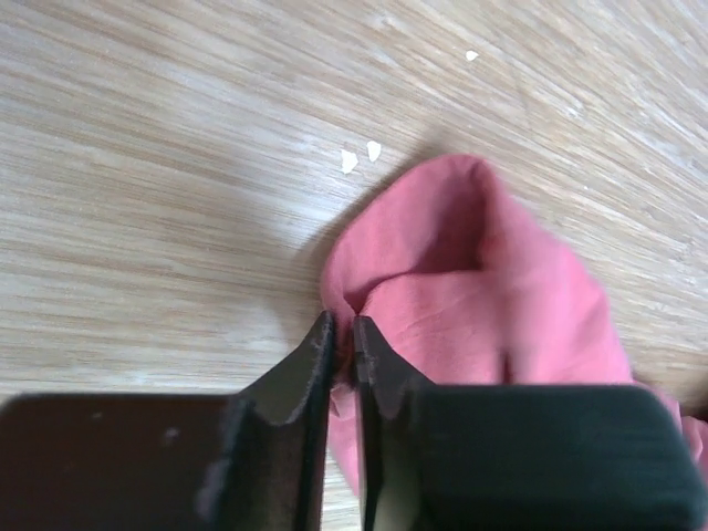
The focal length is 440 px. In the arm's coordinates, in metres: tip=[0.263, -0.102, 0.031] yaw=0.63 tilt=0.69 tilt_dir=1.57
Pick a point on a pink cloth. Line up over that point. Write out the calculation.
Pink cloth: at (465, 278)
Where the gripper would land: (343, 319)
Offset right in the image ≈ 0.055 m
Offset up in the image ≈ 0.004 m
Image right, in the arm's axes = (cos(yaw), sin(yaw)) = (cos(0.63), sin(0.63)) = (0.808, 0.589)
Image up, in the arm's axes = (-sin(yaw), cos(yaw)) = (-0.589, 0.808)
Move = offset right × image right + offset up × image up = 0.055 × (0.808, 0.589) + 0.004 × (-0.589, 0.808) = (0.042, 0.036) m
Target = tip + move = (0.263, -0.102) + (0.042, 0.036) = (0.305, -0.066) m
Length of the move = √(0.042² + 0.036²) = 0.055 m
Lined up already (within 0.02 m)? 0.055 ≥ 0.02, so no
